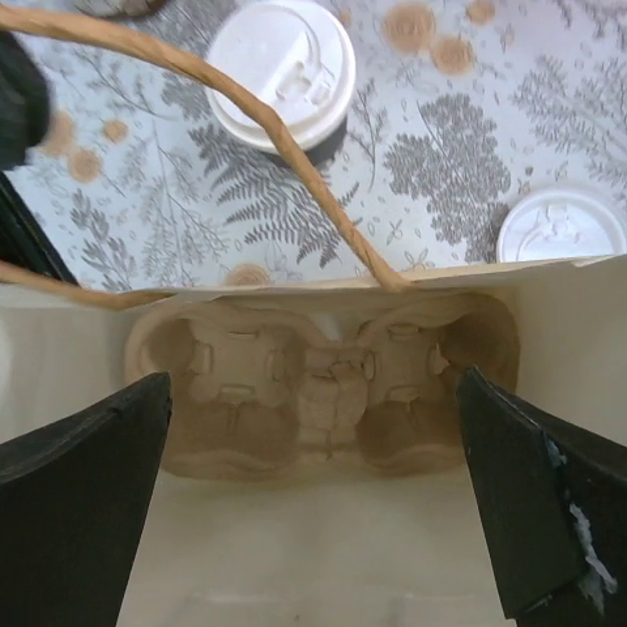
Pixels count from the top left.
The picture puts the small white lid at [559, 222] at a depth of 0.368 m.
Relative to the gripper, the small white lid at [559, 222] is on the right.
